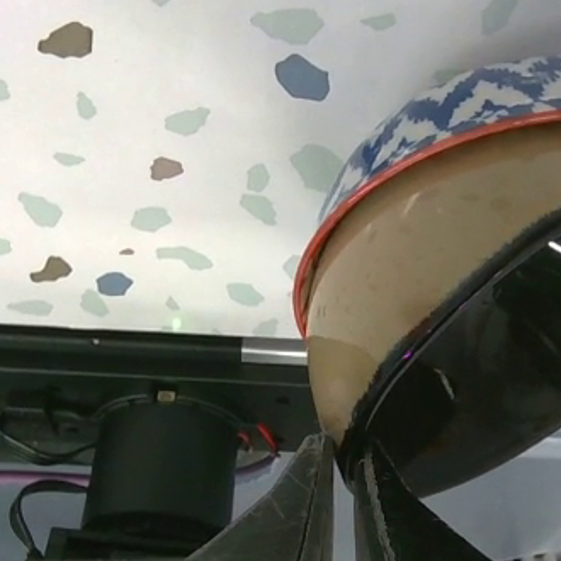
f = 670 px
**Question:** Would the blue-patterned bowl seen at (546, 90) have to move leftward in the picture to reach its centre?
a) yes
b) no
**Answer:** a) yes

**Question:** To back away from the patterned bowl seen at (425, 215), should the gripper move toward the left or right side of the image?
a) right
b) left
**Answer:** b) left

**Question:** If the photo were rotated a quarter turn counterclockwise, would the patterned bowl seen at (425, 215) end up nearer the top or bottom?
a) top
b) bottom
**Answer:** a) top

